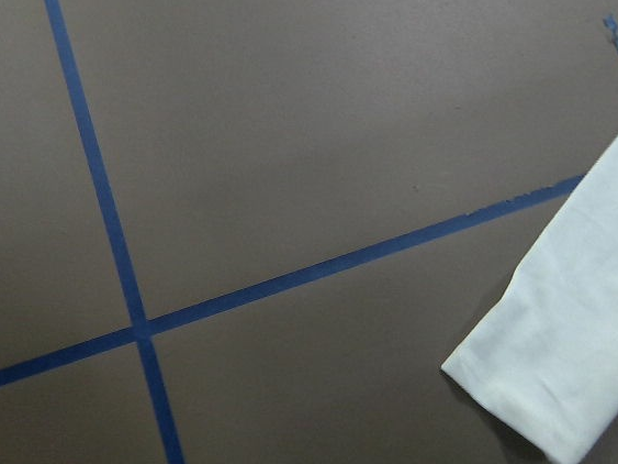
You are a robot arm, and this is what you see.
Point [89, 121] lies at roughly 14 in from the camera.
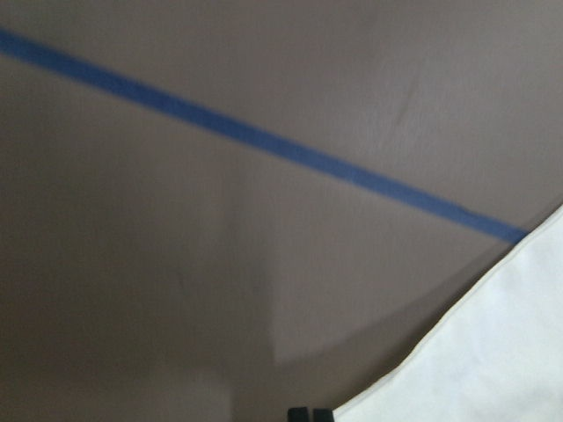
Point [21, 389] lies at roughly 6 in from the camera.
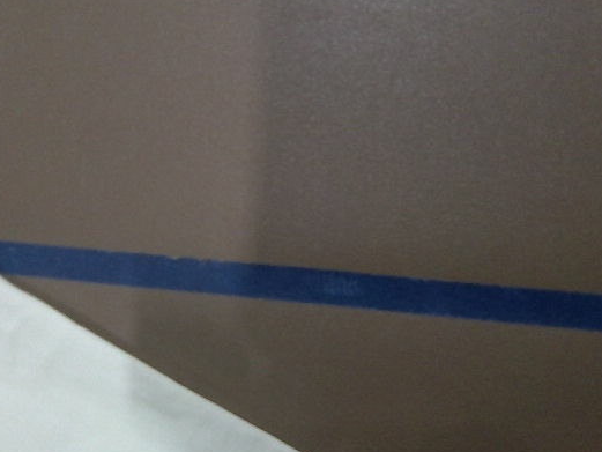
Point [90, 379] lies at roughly 6 in from the camera.
